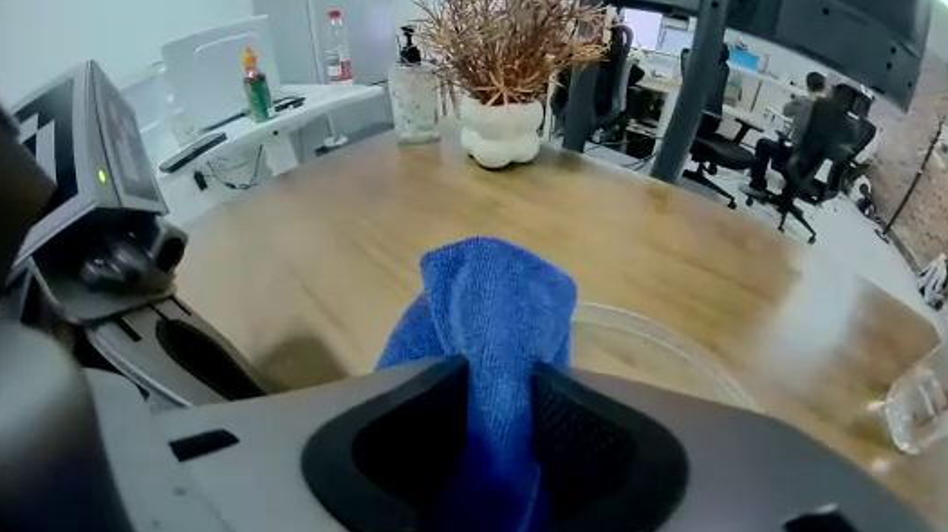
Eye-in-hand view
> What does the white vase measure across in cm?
10
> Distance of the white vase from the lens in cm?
31
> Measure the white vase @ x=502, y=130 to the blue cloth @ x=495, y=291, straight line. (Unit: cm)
25
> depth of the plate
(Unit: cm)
15
